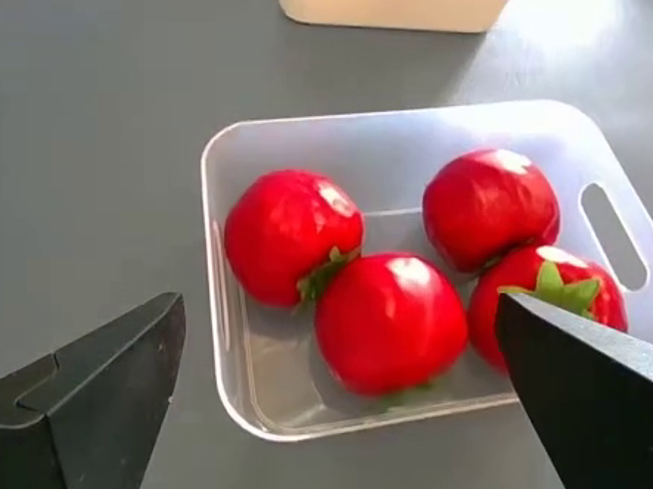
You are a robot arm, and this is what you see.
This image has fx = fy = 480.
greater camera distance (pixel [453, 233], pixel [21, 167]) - pixel [21, 167]
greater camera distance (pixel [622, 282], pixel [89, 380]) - pixel [622, 282]
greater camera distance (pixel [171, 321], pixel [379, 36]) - pixel [379, 36]
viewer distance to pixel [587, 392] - 3 inches
